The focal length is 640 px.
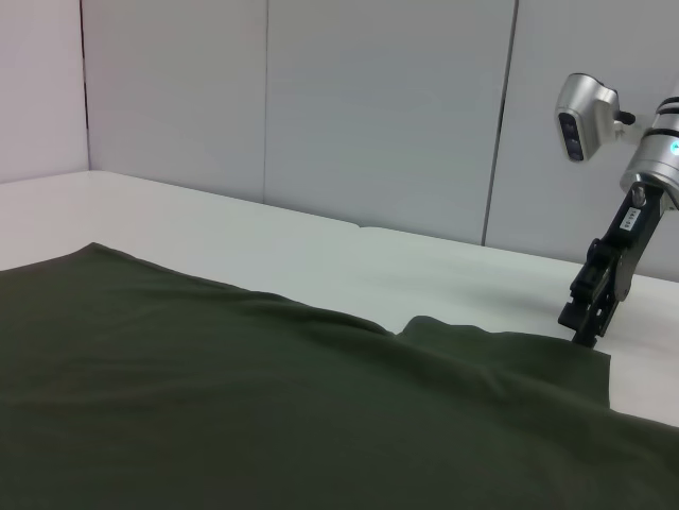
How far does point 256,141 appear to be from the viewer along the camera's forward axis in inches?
42.56

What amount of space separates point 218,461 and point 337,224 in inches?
24.47

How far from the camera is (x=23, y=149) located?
1.140 metres

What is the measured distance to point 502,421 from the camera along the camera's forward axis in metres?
0.473

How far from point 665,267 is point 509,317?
11.26 inches

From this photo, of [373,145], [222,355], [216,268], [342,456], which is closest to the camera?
[342,456]

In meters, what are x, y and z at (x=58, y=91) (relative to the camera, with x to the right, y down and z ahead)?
(-0.491, -0.302, 1.174)

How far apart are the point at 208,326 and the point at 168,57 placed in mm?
678

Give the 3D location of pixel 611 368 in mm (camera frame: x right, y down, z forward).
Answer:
(248, 96, 579)

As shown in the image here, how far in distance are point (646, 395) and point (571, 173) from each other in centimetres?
40.1

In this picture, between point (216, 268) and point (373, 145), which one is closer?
point (216, 268)

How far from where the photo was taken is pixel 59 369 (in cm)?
51.6

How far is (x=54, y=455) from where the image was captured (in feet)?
1.344

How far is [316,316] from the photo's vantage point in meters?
0.624

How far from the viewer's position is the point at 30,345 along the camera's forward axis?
1.812 feet

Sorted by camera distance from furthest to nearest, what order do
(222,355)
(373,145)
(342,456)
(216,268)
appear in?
(373,145) → (216,268) → (222,355) → (342,456)

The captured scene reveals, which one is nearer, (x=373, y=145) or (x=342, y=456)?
(x=342, y=456)

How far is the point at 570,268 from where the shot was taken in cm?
84.5

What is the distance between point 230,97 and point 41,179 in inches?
15.32

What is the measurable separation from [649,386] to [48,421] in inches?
18.57

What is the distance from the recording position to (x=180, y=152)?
116.3 cm

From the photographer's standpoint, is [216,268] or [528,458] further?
[216,268]

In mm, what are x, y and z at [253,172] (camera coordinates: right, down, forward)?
(-135, -148, 1100)
